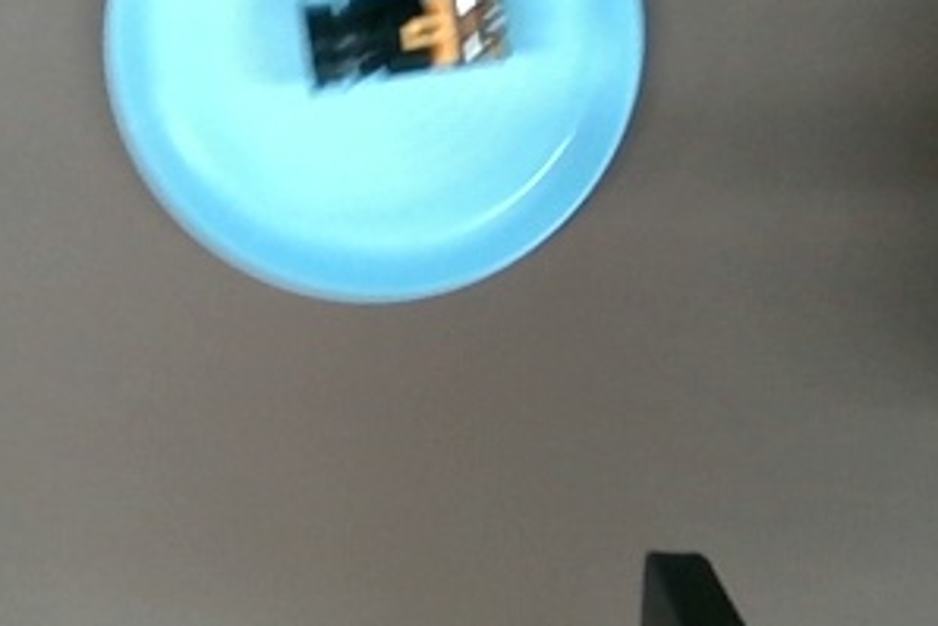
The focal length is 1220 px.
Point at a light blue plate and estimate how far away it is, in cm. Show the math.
Position in the image: (388, 190)
Opposite edges: (108, 37), (640, 37)
Size in the image = 640 - 108 = 532 px
Physical size ≈ 18.8 cm
Distance = focal length * physical size / size in the image = 1220 * 18.8 / 532 = 43.1 cm
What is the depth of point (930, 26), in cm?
43.8
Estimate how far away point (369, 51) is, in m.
0.41
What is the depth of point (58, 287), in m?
0.48
